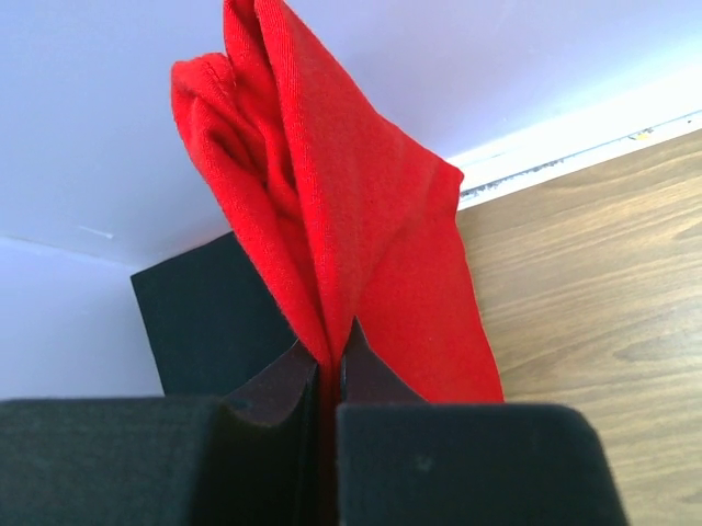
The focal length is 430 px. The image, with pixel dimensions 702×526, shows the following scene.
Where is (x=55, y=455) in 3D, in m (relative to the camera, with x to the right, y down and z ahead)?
(-0.022, 0.013, 0.031)

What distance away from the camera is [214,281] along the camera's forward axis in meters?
0.377

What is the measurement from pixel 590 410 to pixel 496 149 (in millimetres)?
208

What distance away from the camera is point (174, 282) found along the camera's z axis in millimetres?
393

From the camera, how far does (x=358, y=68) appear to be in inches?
9.60

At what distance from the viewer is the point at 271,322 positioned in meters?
0.351

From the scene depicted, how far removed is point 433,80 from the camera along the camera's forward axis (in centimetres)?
26.5

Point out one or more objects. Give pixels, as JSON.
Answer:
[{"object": "red t-shirt", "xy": [351, 230]}]

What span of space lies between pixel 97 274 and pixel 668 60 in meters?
0.484

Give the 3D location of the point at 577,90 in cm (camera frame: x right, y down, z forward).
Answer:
(15.6, -12.5, 29.7)

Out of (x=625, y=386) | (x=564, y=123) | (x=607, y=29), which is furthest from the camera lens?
(x=564, y=123)

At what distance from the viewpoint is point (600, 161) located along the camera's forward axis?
0.322m

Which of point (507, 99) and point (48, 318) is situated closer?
point (507, 99)

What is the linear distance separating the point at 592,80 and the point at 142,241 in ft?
1.272

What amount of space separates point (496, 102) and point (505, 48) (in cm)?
5.2

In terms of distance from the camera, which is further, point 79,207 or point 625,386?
point 79,207

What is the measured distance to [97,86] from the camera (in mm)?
224

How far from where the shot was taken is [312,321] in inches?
4.08
